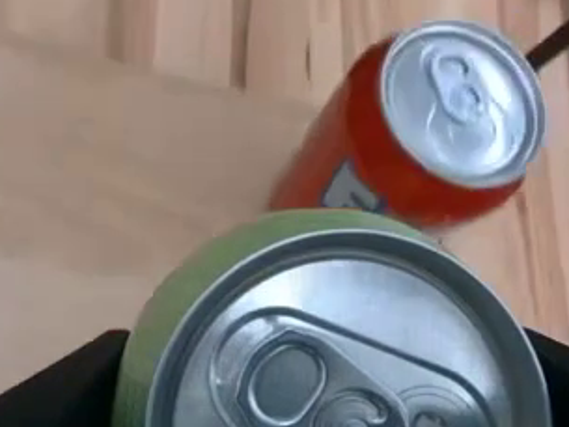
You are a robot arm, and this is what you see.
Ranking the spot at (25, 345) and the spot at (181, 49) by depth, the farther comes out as the spot at (181, 49).
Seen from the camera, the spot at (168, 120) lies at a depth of 0.291 m.
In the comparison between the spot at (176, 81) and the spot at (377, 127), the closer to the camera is the spot at (377, 127).
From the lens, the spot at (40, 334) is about 0.245 m away.
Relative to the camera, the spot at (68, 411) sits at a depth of 0.074 m.
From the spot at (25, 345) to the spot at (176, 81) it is 0.142 m.
